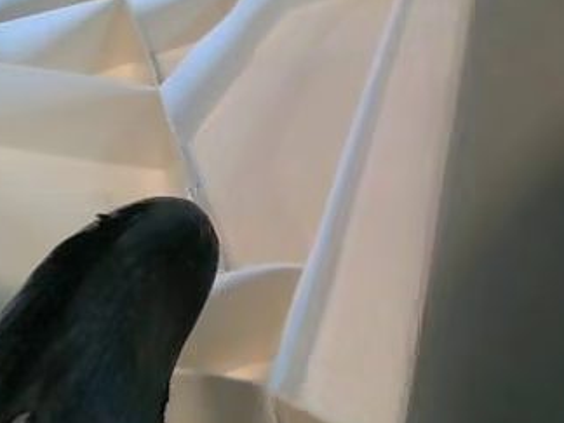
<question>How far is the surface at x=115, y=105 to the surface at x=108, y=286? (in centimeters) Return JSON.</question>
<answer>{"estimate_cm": 12.0}</answer>
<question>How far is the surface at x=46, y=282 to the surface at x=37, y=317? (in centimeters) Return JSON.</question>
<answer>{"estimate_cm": 0.6}</answer>
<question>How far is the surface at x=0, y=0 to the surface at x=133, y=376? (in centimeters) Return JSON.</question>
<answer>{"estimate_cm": 20.7}</answer>
